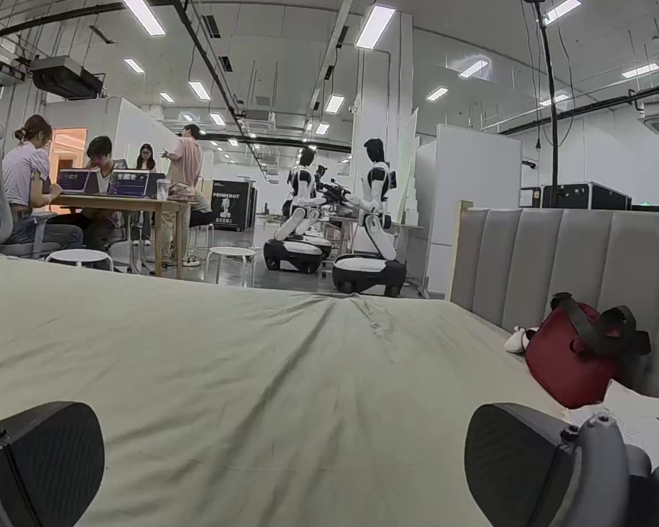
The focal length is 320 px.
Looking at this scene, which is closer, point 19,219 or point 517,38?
point 19,219

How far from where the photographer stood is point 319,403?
44.8 cm

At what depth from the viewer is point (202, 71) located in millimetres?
6289

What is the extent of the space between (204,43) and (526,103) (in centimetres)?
771.3

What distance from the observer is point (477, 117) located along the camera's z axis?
286.88 inches

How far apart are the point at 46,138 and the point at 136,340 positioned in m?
1.93

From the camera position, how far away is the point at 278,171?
25.860 ft

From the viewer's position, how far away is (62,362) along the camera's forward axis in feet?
1.25

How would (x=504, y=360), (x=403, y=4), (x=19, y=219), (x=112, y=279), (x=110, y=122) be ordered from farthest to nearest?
1. (x=110, y=122)
2. (x=403, y=4)
3. (x=19, y=219)
4. (x=112, y=279)
5. (x=504, y=360)

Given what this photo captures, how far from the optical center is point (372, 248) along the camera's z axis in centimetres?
380.6

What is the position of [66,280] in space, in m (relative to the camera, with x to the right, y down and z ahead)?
(-0.806, 0.064, 0.783)

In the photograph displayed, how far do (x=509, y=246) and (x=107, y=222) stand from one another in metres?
2.67

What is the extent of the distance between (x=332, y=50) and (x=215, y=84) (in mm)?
3191

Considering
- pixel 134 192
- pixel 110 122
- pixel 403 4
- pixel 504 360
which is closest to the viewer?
pixel 504 360

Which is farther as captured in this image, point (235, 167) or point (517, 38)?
point (235, 167)

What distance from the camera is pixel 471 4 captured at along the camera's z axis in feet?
14.55

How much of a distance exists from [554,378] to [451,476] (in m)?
0.34

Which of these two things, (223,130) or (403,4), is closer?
(403,4)

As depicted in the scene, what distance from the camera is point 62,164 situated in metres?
5.35

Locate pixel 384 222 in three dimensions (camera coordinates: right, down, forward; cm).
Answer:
(54.5, -40.2, 316.9)

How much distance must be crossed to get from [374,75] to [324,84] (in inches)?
73.28

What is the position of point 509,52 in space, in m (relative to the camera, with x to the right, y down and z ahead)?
(4.331, -4.695, 5.781)

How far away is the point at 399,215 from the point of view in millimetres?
3565
